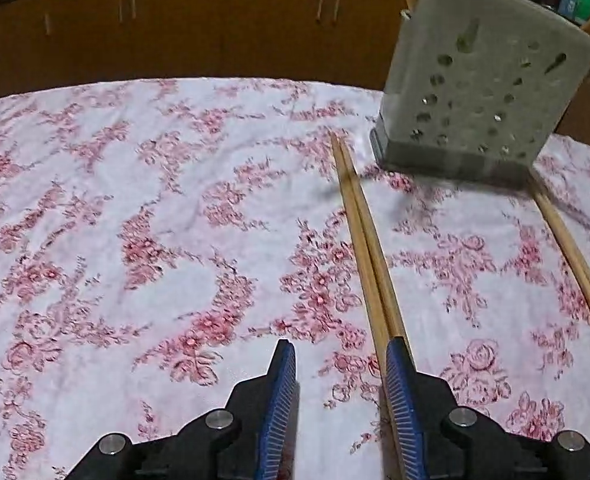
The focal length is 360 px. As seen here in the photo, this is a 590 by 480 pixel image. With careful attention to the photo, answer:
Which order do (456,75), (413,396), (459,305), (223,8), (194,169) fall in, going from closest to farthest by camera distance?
(413,396), (459,305), (456,75), (194,169), (223,8)

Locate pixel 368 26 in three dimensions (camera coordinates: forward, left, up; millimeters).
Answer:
(1173, -247, 800)

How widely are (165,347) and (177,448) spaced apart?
0.278ft

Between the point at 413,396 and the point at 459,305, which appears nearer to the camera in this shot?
the point at 413,396

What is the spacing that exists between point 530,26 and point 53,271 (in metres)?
0.31

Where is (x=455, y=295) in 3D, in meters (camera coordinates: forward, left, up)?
(0.179, -0.085, -0.029)

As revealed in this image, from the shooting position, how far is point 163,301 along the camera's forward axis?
164 mm

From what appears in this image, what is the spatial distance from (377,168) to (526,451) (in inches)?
8.53

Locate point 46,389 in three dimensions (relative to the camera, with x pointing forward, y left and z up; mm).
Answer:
(126, 114, -63)

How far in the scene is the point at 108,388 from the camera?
132 mm

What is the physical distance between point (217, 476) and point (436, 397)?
59 mm

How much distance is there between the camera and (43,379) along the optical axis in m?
0.13

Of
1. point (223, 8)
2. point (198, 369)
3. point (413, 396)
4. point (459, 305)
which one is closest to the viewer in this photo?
point (413, 396)

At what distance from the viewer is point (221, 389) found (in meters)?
0.14

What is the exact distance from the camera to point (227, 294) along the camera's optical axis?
6.72 inches

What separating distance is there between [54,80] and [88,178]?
5.167 ft

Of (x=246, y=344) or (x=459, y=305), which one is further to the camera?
(x=459, y=305)

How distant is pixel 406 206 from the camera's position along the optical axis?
0.23m

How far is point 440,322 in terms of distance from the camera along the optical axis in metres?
0.17

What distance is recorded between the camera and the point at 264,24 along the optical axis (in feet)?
3.87

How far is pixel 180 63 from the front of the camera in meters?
1.28

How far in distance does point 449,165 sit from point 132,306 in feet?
0.75
